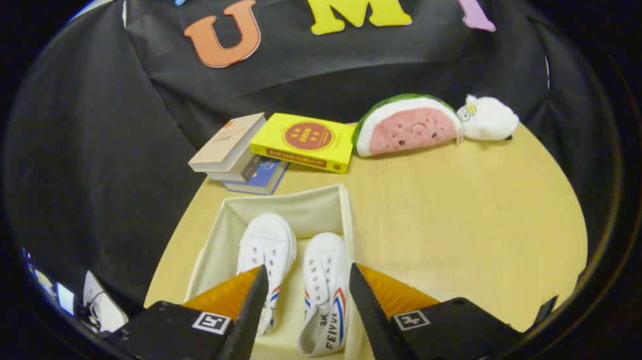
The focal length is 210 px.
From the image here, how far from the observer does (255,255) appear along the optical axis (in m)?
0.258

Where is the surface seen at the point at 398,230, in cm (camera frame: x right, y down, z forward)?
(14.6, 11.0, 36.2)

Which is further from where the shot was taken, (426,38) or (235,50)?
(235,50)

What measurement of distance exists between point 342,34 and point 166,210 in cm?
112.3

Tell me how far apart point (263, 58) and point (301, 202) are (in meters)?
0.678

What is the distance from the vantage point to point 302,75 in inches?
26.31

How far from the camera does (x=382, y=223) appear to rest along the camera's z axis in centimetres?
38.6

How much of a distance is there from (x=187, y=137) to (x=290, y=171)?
2.282 ft

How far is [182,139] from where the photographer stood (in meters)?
0.848

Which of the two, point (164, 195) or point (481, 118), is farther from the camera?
point (164, 195)

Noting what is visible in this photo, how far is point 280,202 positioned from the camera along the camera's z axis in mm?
285

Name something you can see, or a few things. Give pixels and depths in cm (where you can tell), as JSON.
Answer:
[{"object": "small white plush", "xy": [487, 117]}, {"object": "open box", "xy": [288, 205], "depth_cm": 28.7}, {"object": "yellow book", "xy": [305, 141], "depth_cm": 53.7}, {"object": "watermelon-slice plush", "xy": [407, 125], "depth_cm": 45.6}, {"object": "pale wooden table", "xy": [474, 212], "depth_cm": 33.0}]

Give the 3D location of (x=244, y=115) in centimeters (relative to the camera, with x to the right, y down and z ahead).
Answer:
(-32.2, -31.2, 79.7)

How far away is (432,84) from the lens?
61.5 centimetres

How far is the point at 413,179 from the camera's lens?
0.448 metres

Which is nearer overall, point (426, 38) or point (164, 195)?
point (426, 38)

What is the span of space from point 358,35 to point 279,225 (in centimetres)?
71.5

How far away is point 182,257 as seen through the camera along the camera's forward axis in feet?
1.331
